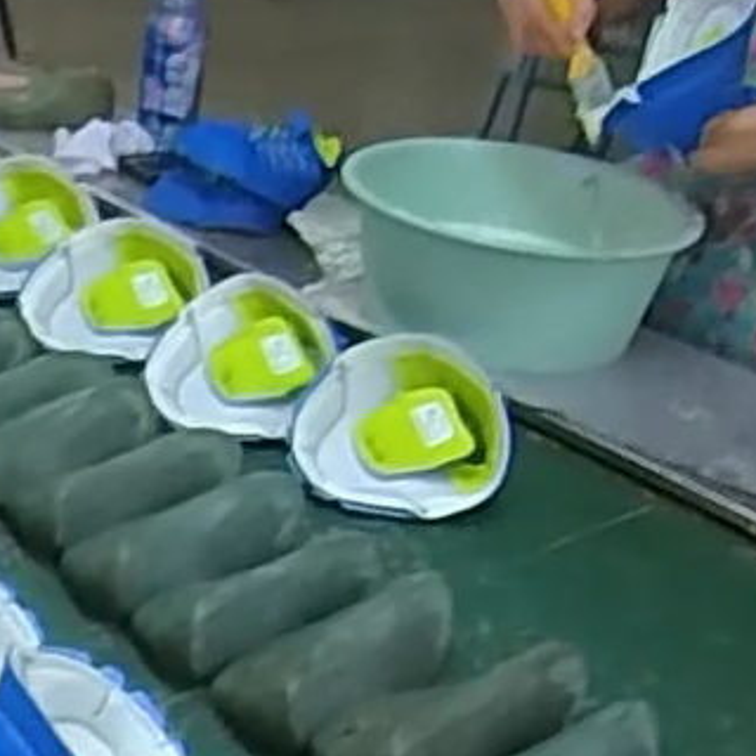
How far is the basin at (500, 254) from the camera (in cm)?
146.9
